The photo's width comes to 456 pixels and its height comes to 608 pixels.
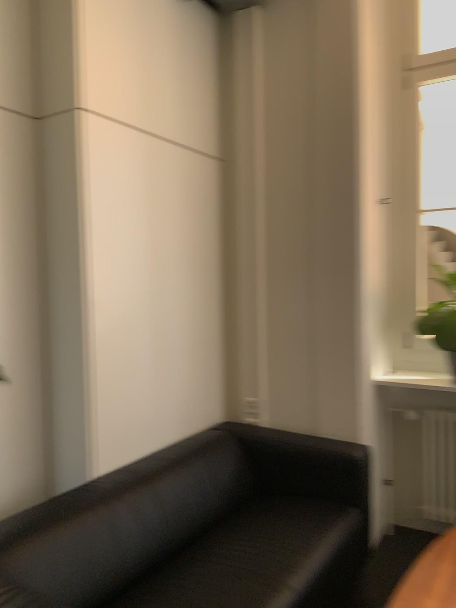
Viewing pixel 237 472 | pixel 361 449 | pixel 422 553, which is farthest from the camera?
pixel 237 472

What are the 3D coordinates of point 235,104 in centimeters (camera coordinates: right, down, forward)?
(3, -112, 287)

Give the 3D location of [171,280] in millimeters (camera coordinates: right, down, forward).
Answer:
(-289, -110, 2525)

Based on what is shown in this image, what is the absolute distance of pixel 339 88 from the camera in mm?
2566

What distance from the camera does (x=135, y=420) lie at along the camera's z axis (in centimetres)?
231

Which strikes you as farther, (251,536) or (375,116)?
(375,116)

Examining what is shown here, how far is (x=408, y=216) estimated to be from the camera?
9.68ft

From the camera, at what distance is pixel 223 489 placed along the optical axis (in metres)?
2.35

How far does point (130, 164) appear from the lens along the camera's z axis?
7.45ft

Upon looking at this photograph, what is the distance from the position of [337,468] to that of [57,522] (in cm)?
126

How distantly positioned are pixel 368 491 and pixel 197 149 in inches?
75.8

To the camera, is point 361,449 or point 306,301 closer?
point 361,449

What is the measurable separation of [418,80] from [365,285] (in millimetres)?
1270

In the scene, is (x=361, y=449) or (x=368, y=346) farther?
(x=368, y=346)

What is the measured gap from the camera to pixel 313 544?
6.31 feet

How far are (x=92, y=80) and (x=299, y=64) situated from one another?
3.85 feet

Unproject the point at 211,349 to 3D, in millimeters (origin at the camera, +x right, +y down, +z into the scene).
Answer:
(-99, 264, 2848)

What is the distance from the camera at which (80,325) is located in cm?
206

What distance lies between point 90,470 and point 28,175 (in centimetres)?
125

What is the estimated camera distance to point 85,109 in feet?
6.68

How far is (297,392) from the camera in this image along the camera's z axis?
279cm

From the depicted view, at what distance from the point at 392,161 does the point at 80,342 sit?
2.05 metres

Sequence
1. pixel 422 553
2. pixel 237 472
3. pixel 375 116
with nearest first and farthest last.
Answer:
pixel 422 553 → pixel 237 472 → pixel 375 116
